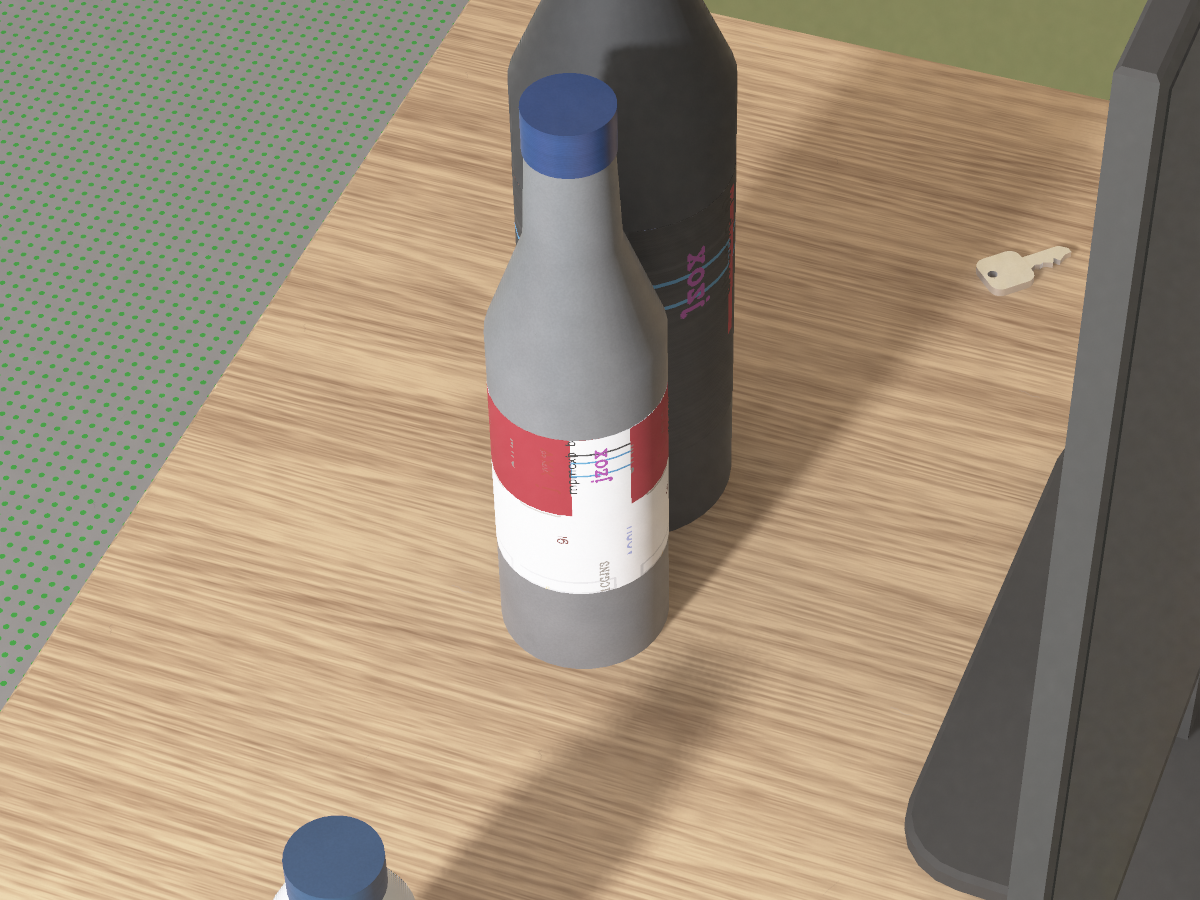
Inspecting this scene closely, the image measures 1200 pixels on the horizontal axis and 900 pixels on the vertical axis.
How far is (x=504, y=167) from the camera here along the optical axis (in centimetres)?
126.9

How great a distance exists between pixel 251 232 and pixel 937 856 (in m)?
1.401

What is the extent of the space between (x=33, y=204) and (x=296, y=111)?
221 millimetres

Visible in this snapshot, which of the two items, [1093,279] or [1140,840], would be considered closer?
[1093,279]

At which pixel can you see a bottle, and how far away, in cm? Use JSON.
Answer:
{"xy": [578, 398], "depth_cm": 98.5}

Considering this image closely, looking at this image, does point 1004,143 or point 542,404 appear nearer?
point 542,404

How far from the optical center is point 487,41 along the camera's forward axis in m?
1.326

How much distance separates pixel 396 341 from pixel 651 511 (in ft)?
0.641

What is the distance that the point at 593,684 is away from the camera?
42.40 inches

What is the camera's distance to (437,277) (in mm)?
1223

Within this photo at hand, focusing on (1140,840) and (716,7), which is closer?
(1140,840)

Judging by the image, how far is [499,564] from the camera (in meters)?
1.079

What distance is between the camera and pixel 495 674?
3.546 feet

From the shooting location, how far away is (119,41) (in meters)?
2.491

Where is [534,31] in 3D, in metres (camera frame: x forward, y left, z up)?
(0.998, 0.021, 0.135)

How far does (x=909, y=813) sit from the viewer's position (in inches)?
40.31

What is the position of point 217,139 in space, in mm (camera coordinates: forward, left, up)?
(2404, 298, 242)

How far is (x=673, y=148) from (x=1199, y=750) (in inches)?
10.64
